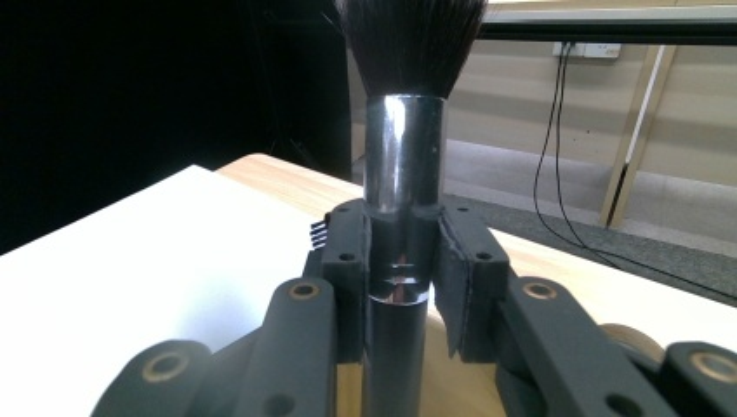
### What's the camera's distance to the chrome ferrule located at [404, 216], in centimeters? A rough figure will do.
9 cm

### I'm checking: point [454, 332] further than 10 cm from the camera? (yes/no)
No

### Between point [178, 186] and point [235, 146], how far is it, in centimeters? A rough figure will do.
84 cm

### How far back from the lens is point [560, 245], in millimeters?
1294 mm

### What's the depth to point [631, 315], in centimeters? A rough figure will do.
28 cm

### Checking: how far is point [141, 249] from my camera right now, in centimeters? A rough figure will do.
39 cm

